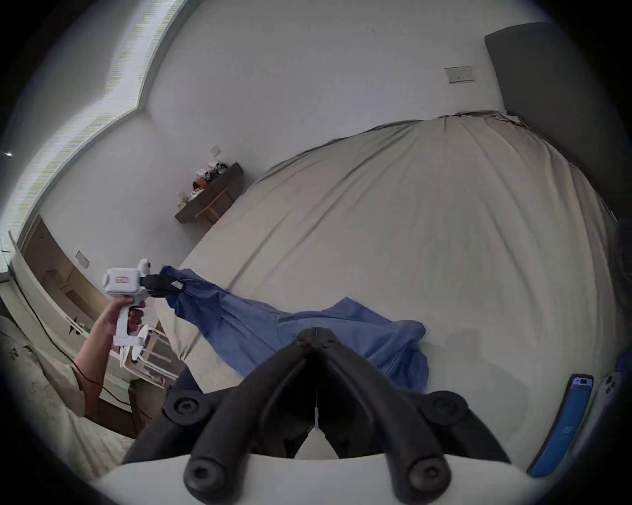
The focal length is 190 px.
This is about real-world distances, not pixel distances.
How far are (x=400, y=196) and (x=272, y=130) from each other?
4.387 feet

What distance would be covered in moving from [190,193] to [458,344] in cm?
272.3

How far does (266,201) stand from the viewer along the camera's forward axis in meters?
0.937

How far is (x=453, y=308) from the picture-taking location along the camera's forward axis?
8.56 inches

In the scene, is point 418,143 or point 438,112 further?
point 438,112

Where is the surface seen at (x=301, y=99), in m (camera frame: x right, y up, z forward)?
(-0.102, 1.075, 1.018)

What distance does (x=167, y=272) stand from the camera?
382 mm

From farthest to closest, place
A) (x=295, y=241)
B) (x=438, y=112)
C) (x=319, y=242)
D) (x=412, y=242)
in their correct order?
(x=438, y=112), (x=295, y=241), (x=319, y=242), (x=412, y=242)

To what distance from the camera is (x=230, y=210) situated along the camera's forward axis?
1.260m

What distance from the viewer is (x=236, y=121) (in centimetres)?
129.3

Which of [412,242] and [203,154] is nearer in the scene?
[412,242]

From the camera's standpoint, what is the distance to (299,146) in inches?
53.07

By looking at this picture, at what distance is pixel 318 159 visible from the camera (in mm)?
1028

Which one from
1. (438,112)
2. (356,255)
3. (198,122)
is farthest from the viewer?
(198,122)

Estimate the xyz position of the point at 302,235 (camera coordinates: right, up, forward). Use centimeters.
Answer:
(-4.0, 4.9, 53.4)

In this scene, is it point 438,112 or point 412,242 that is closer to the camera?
point 412,242

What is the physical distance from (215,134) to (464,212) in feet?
6.788

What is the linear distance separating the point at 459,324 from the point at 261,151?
1799 mm

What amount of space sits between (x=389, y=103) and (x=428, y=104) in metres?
0.250

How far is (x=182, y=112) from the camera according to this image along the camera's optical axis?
1286 mm

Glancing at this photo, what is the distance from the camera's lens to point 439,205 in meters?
0.357

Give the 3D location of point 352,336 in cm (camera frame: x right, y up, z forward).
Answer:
(4.9, -11.2, 23.5)

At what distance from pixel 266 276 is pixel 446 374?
1.456 feet
